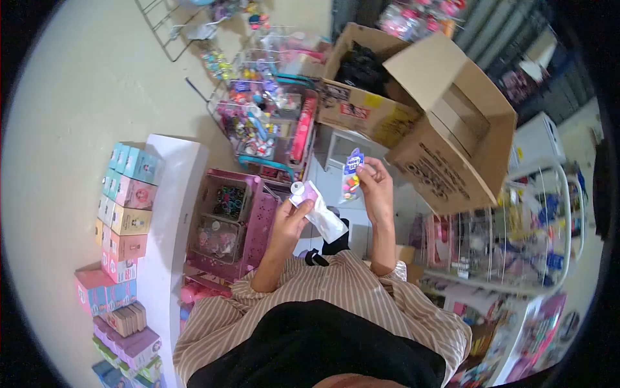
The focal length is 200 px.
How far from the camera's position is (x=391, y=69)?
394 mm

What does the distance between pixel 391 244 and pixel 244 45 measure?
2.435ft

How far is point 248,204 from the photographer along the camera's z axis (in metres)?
0.503

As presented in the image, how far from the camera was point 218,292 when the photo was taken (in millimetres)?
450

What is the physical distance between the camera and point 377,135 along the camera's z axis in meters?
0.700

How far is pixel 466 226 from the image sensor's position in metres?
0.622

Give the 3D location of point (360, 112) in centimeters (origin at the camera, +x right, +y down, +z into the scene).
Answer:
(17.7, -25.0, 59.7)

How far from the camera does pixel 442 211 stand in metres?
0.594

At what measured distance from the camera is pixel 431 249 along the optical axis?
0.883 metres

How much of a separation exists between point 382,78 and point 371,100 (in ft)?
0.791

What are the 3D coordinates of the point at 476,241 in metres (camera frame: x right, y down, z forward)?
(0.738, 0.223, 0.597)

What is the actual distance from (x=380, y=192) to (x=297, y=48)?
92.6cm

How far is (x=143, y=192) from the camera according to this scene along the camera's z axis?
0.849ft

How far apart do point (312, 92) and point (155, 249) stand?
0.827 metres

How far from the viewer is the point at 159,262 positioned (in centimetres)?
27.6

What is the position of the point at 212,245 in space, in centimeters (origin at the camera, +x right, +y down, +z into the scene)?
(-23.6, 14.2, 45.2)
